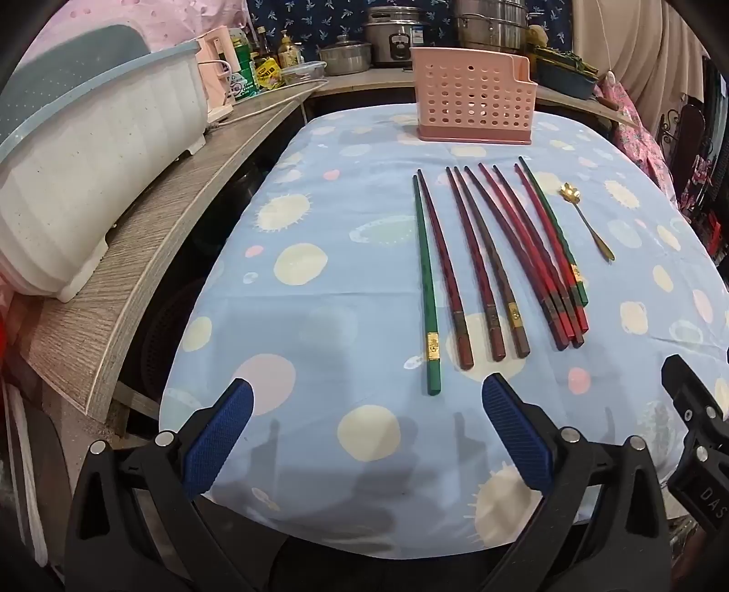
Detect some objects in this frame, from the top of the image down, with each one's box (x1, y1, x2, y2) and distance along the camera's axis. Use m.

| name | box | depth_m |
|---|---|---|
| pink plastic basket | [411, 48, 538, 144] | 0.298 |
| yellow seasoning bag | [256, 58, 284, 90] | 0.751 |
| clear plastic container | [282, 61, 326, 85] | 0.653 |
| dark red chopstick | [479, 163, 575, 340] | 0.207 |
| dark red chopstick | [514, 164, 589, 333] | 0.186 |
| brown chopstick | [493, 165, 584, 347] | 0.154 |
| dark red chopstick | [464, 166, 569, 350] | 0.167 |
| brown chopstick | [453, 167, 530, 358] | 0.159 |
| brown chopstick | [446, 167, 506, 362] | 0.174 |
| brown chopstick | [417, 169, 474, 370] | 0.168 |
| green chopstick | [413, 175, 441, 396] | 0.169 |
| gold spoon | [560, 183, 615, 261] | 0.246 |

